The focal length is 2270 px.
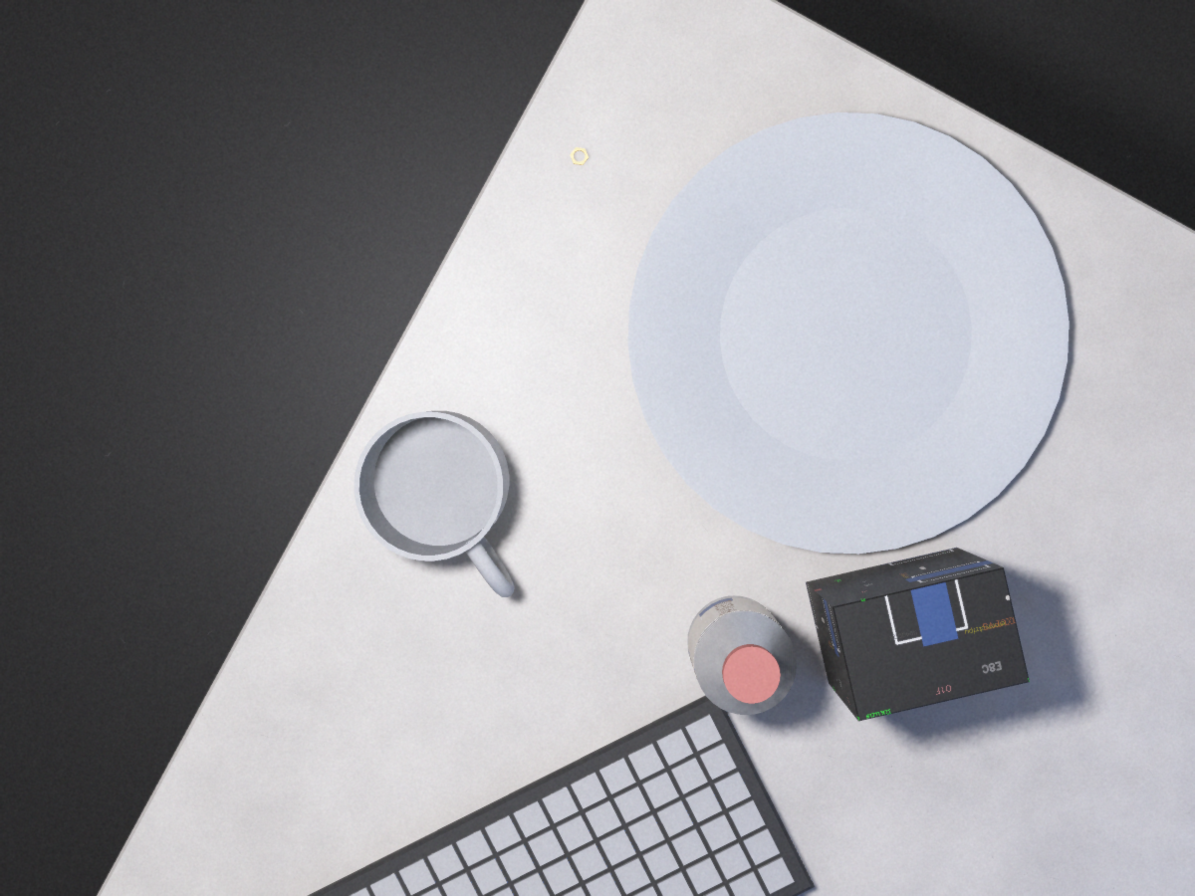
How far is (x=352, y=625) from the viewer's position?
1.36 meters

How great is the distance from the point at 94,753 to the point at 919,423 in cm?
97.0

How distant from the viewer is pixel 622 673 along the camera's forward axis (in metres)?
1.36

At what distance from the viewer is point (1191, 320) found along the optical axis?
1352mm

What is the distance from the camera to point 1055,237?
135.1cm

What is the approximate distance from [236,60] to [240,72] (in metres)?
0.01

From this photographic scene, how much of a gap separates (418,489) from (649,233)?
0.20 metres

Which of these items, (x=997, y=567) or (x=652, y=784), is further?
(x=652, y=784)

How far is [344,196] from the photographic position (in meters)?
2.01

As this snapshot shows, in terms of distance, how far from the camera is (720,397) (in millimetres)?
1347

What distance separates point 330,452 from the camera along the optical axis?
2014 mm

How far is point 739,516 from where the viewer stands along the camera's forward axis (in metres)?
1.34

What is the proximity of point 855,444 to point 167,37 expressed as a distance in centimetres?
91.8

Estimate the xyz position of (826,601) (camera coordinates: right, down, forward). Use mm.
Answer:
(124, 83, 1232)

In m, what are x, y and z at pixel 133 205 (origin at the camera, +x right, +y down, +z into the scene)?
(-0.410, -0.215, 2.009)

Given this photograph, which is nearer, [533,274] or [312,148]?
[533,274]

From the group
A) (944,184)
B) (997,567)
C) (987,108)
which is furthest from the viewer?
(987,108)
